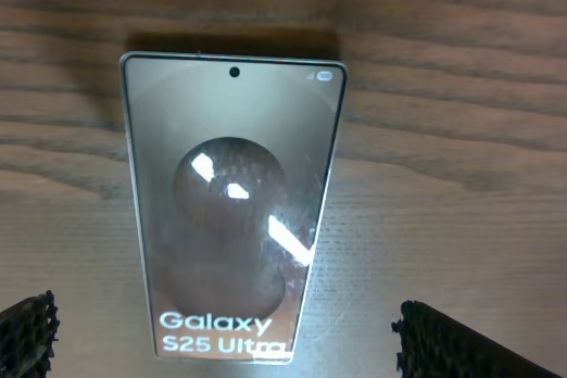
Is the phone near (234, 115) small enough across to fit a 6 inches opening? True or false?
true
